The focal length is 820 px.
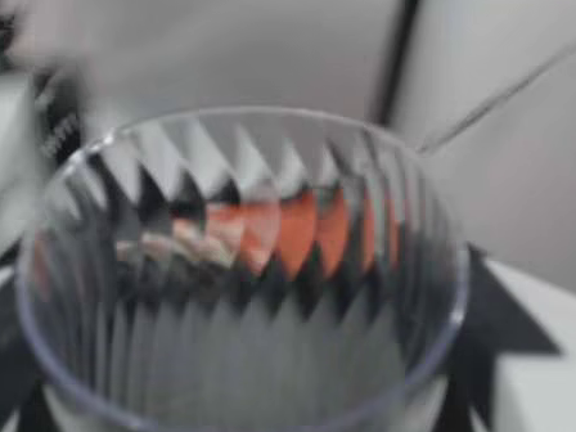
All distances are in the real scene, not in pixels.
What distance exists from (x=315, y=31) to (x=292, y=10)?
35 millimetres

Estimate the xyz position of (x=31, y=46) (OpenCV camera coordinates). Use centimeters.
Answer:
(-31.5, -20.8, 99.9)

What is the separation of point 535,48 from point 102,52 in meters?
0.487

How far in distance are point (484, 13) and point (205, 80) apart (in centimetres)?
33.4

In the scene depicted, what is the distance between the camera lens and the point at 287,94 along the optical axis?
0.981 meters

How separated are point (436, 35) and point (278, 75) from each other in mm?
205

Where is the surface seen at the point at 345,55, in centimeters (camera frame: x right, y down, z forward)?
(6.4, -18.1, 94.2)

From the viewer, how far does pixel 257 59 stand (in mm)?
960

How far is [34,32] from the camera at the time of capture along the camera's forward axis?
987mm

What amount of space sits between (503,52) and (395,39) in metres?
0.117

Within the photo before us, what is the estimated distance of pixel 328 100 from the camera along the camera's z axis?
97.7 centimetres

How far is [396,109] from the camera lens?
88.5 cm

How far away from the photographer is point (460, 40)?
831 mm

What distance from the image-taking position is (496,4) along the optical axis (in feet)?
2.640

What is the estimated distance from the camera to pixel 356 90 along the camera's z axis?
95.7 cm

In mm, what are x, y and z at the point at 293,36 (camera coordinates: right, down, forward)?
(6, -203, 939)

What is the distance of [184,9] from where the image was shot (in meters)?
0.932
